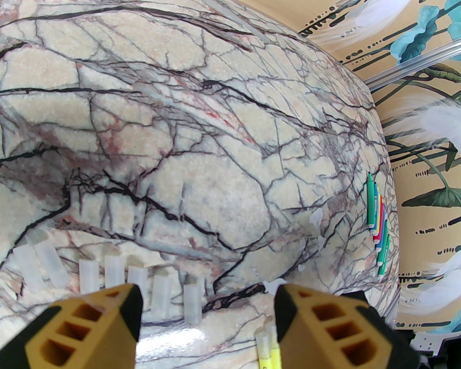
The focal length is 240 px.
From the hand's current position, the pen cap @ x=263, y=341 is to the right.
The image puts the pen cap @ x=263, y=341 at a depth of 212 millimeters.
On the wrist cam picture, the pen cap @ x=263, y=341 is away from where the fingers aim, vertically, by 175 millimeters down.
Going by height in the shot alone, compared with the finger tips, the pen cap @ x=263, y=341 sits lower.
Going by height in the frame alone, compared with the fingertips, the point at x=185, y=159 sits higher.
